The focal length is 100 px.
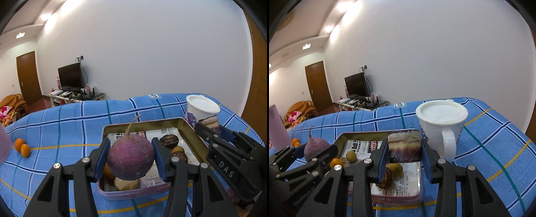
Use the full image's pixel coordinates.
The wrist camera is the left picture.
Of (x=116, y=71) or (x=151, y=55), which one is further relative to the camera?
(x=116, y=71)

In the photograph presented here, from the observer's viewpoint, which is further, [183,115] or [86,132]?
[183,115]

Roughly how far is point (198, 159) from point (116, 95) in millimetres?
1390

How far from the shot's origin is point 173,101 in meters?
0.317

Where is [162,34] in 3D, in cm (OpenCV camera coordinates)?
(34.4, -86.4, 81.4)

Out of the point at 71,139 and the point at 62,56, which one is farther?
the point at 62,56

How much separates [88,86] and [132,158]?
1683 millimetres

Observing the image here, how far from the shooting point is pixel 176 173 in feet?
0.197

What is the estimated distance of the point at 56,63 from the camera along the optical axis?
1776mm

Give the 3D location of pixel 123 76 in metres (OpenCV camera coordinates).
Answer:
(-0.095, -0.491, 1.280)

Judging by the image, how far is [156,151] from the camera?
0.313 feet

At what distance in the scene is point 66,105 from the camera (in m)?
0.279

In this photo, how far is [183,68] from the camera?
913 millimetres

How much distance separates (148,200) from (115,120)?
0.210m

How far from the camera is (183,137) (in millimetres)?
238

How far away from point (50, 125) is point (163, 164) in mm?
318

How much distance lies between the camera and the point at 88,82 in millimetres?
1581
